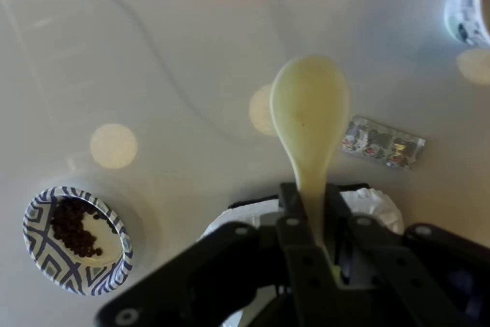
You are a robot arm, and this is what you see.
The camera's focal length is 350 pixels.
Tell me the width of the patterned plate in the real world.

15.0 cm

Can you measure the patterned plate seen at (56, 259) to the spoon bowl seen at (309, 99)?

44.4 cm

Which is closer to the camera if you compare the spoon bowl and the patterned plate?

The spoon bowl

